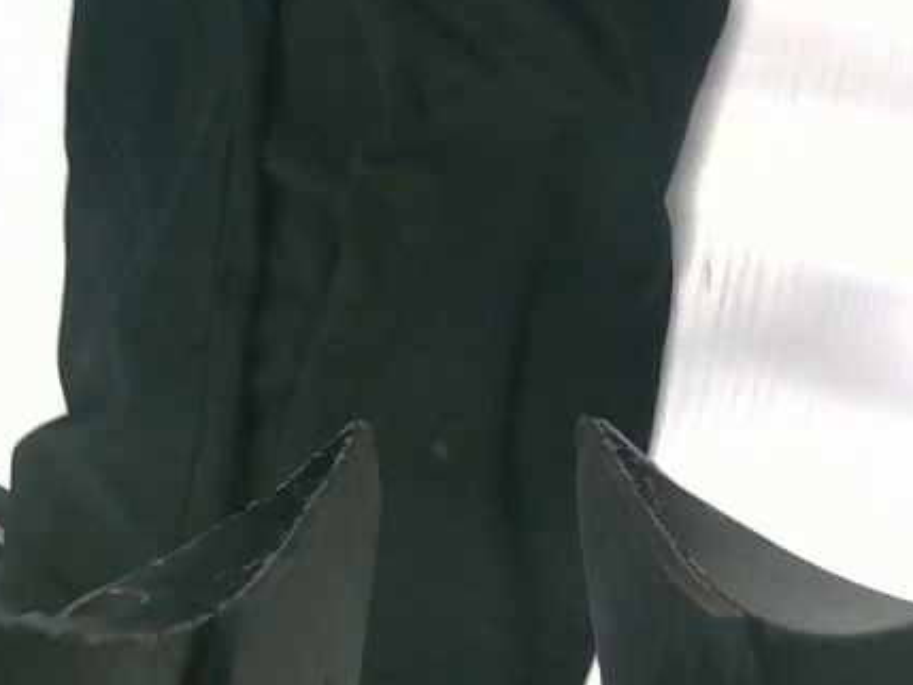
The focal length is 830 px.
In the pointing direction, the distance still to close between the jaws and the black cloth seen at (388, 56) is 13.3 cm.
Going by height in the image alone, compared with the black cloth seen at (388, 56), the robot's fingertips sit lower.
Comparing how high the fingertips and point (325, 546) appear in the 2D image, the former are higher.
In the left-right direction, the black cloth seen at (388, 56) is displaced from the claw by 2.7 cm to the left.
